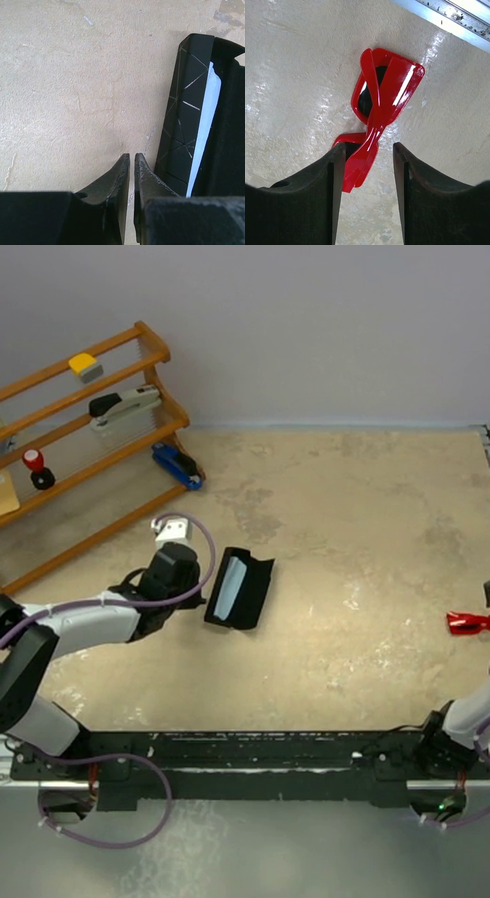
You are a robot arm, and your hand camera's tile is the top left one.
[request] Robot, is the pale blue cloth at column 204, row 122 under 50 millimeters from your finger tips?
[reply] No
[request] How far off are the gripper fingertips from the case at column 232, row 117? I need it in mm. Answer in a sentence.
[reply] From the fingertips, the distance to the case at column 232, row 117 comes to 105 millimeters.
